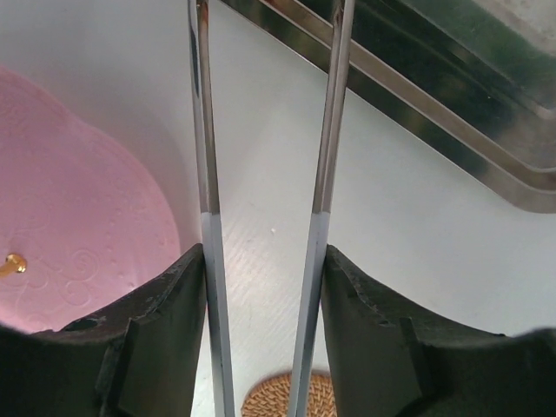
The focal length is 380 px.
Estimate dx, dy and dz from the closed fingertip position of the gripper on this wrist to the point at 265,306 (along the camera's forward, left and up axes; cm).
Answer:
(9.6, 0.3, -4.7)

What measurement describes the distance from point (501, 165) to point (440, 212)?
0.04 metres

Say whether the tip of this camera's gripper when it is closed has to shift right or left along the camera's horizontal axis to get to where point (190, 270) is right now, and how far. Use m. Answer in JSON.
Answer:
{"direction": "left", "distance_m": 0.021}

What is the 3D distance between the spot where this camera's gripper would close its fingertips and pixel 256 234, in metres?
0.08

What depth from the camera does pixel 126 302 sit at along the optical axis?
8.8 centimetres

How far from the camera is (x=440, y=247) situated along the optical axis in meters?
0.22

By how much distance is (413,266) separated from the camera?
0.737 feet

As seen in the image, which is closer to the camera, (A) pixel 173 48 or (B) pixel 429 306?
(A) pixel 173 48

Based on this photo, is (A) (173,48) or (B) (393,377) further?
(A) (173,48)

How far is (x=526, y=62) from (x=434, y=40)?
0.148ft

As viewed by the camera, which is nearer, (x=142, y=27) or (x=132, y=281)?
(x=142, y=27)

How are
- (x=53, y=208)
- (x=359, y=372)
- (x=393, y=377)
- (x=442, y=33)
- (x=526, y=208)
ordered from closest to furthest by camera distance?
(x=393, y=377) < (x=359, y=372) < (x=442, y=33) < (x=526, y=208) < (x=53, y=208)

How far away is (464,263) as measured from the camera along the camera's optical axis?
0.724 feet

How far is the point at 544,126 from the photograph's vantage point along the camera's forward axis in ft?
0.62

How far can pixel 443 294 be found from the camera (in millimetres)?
229

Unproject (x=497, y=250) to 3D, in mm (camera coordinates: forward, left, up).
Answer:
(216, -125, -24)

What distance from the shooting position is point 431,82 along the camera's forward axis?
0.614ft

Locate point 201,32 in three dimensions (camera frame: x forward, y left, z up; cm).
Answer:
(19.0, 3.9, 9.0)

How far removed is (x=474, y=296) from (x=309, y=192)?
0.12 meters

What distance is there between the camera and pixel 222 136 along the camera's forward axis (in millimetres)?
208

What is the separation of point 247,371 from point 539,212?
0.21 metres

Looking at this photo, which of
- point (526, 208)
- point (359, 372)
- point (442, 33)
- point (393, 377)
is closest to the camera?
point (393, 377)

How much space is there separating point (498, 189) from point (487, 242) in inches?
1.33

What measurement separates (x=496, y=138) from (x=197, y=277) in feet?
0.55

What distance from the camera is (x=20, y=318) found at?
0.27m

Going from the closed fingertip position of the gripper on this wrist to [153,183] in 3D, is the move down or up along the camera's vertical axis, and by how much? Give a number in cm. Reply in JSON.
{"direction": "up", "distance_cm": 3.0}

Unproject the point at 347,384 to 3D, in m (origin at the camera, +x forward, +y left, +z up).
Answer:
(0.098, -0.018, -0.046)
